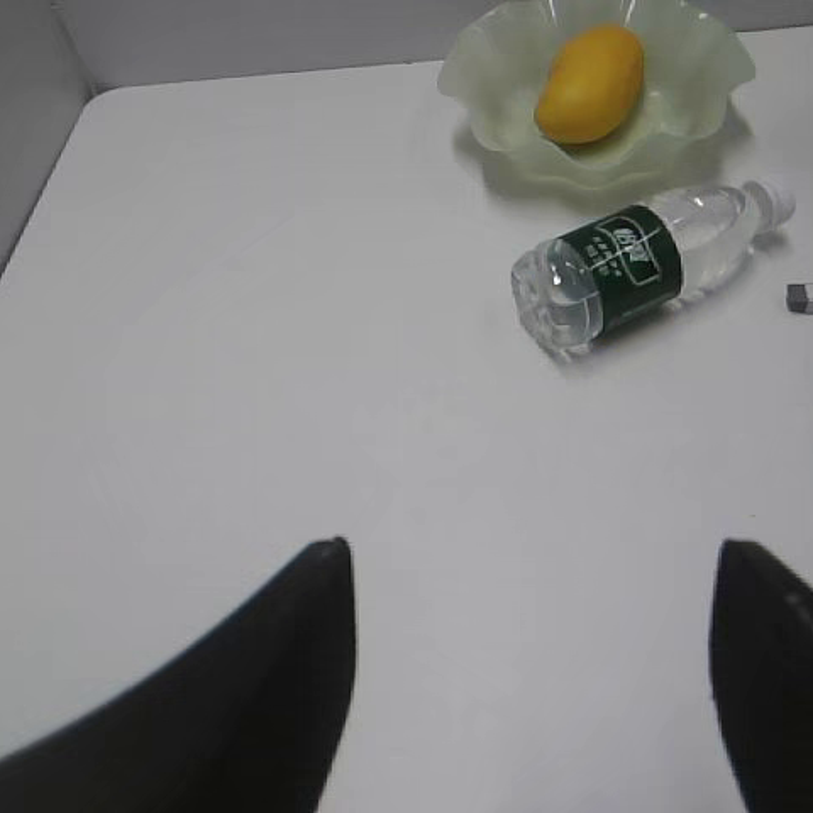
1. How long is the bottle, as best you can tell in centimeters?
18.3 centimetres
2. If you stretched a string from the yellow mango at (597, 75) straight to the bottle at (678, 244), how long would it be in centimeters?
17.6 centimetres
3. How wide does the hand have to open to take the bottle in centimeters?
5.4 centimetres
